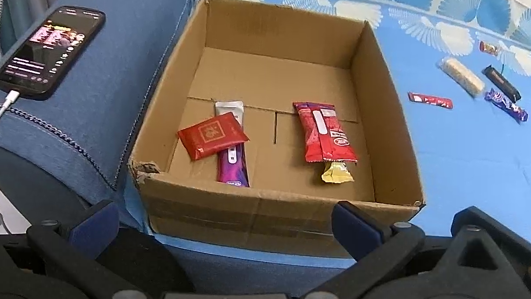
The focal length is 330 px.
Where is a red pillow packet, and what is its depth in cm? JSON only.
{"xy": [216, 134], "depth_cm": 41.3}
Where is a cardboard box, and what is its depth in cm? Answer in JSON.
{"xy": [268, 57], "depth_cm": 56.3}
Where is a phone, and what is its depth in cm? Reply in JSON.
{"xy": [45, 57], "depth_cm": 31.9}
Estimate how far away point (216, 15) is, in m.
0.523
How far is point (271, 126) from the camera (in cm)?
46.1
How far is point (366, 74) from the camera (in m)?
0.470
